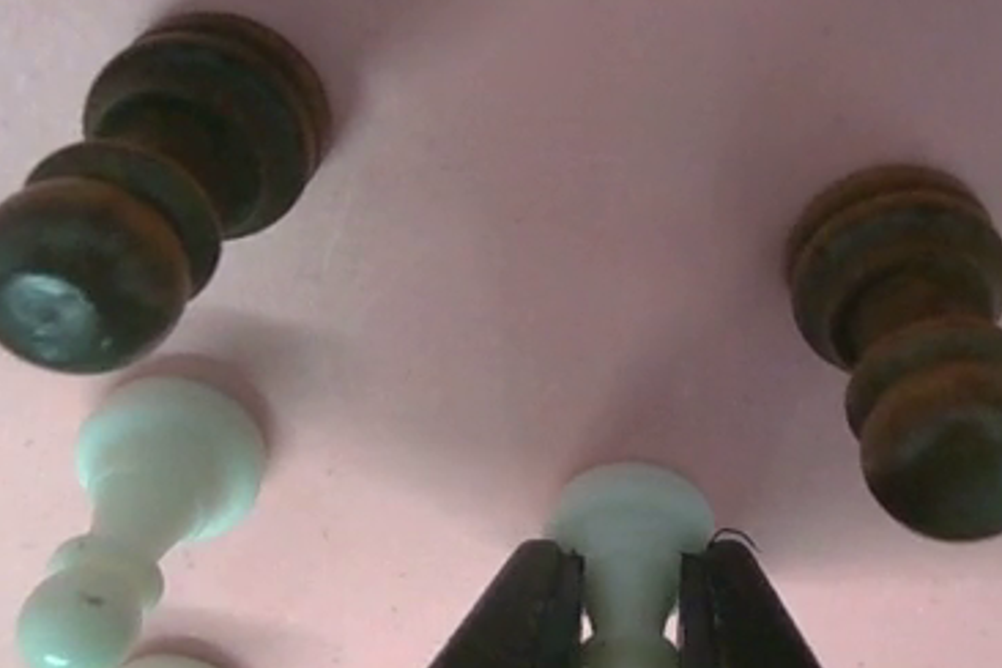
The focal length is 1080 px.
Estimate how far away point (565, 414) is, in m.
0.093
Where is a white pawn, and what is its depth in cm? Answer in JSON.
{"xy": [173, 458], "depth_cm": 8.8}
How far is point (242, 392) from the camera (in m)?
0.092
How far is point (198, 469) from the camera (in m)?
0.089
